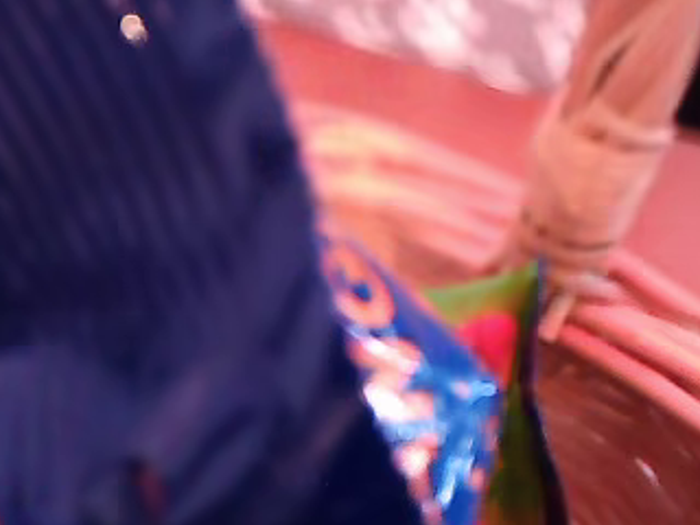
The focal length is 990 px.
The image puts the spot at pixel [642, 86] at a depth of 5.5in.
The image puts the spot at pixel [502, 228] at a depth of 6.7in.
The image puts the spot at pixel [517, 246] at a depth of 6.3in.
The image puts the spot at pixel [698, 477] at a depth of 5.5in.
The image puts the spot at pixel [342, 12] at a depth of 18.5in.
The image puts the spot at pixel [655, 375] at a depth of 5.9in.
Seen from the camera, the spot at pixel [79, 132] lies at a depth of 2.6in.
